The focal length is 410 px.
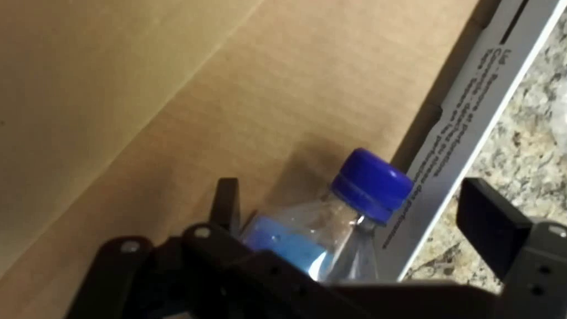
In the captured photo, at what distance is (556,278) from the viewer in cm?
9.2

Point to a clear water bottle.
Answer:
[282, 238]

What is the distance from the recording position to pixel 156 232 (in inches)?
8.24

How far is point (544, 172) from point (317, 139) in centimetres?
13.3

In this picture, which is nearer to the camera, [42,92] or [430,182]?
[42,92]

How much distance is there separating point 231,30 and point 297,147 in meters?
0.069

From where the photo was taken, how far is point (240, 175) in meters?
0.206

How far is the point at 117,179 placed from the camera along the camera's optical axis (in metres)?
0.199

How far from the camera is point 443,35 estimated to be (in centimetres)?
20.0

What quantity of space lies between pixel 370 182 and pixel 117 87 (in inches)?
4.33

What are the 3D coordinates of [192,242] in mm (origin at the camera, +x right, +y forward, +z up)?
(-25, 110, -23)

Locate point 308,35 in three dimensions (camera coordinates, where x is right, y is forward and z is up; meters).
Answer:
(0.012, 0.191, 0.059)

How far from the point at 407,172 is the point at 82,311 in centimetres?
16.9

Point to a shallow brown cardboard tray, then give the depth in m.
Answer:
(261, 82), 0.194 m

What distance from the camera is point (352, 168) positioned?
0.567 feet

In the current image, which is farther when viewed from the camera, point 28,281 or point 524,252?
point 28,281

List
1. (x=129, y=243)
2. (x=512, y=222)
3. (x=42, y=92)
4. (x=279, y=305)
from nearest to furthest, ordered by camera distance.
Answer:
(x=279, y=305) < (x=129, y=243) < (x=512, y=222) < (x=42, y=92)

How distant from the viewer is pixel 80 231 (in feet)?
0.667

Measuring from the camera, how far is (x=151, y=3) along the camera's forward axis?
0.509 ft
